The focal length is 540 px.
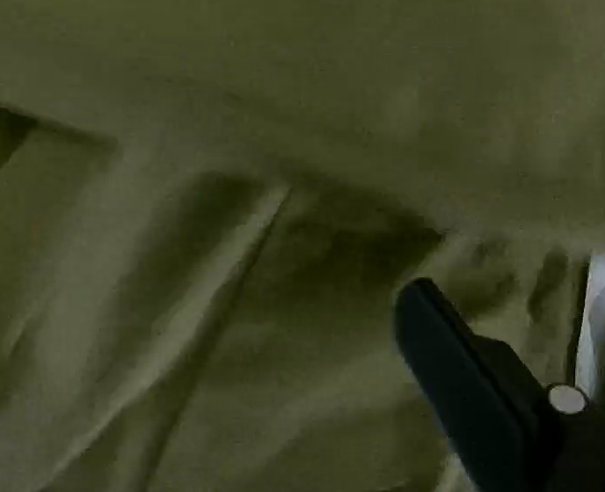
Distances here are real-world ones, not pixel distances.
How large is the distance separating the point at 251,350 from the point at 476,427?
0.246 feet

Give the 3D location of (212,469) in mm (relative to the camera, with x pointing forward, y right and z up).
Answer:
(136, -21, -60)

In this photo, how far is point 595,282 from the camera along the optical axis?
304mm

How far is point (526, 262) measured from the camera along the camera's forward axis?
0.778 ft

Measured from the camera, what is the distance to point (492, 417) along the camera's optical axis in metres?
0.09

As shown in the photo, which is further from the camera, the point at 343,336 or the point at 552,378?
the point at 552,378

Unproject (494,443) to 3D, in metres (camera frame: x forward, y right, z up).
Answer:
(0.084, 0.033, -0.034)

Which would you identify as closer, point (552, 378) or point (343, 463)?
point (343, 463)

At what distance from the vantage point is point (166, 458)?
0.13 meters

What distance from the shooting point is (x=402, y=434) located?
16.6 centimetres

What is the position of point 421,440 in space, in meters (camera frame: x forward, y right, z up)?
(0.169, 0.041, -0.064)

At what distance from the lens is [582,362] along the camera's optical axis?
0.28 meters

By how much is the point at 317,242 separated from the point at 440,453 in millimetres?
84

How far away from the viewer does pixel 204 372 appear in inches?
5.60

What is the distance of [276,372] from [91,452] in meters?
0.06

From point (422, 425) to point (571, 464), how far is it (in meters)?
0.10

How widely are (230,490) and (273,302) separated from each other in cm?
5.5

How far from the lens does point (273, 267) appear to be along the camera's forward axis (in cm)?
15.9

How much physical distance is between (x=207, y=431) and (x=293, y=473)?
2.9 cm

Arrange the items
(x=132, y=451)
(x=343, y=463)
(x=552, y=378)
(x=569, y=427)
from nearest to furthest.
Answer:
(x=569, y=427) → (x=132, y=451) → (x=343, y=463) → (x=552, y=378)

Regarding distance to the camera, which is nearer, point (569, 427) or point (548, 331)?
point (569, 427)

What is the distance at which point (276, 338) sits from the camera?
15.4 cm

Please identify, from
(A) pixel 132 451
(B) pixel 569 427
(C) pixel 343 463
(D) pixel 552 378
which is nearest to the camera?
(B) pixel 569 427
